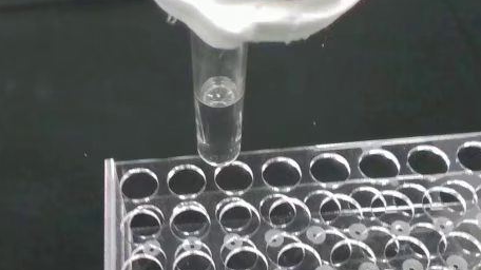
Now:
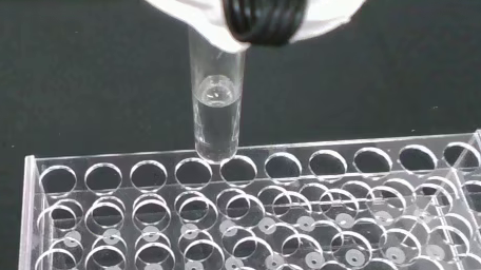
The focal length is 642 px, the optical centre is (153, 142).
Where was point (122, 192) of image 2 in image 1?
[207, 195]
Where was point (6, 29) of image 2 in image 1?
[75, 37]
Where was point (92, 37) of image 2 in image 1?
[161, 42]
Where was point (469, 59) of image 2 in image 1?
out of view
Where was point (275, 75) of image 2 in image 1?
[356, 72]
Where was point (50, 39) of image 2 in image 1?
[118, 46]
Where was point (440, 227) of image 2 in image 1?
out of view
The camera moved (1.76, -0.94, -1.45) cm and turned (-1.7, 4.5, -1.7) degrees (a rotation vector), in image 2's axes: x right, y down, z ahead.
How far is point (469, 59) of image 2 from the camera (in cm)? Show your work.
Same point in image 1: out of view, so can't triangulate
Estimated depth ~ 48.6 cm
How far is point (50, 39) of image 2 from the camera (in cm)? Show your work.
Same point in image 1: (118, 46)
Lens distortion: small
With the camera's turn undone = (118, 46) rotated by (1.7, -4.5, 1.7) degrees = (70, 24)
Shift in x = 70 - 50 = 20 px
Pixels from centre = 70 - 153 = -83 px
Depth = (focal length * move right - pixels from centre * move ahead) / shift = (642 * 1.76 - (-83) * (-1.45)) / 20 = (1129.92 - 120.35) / 20 = 1009.57 / 20 = 50.5 cm
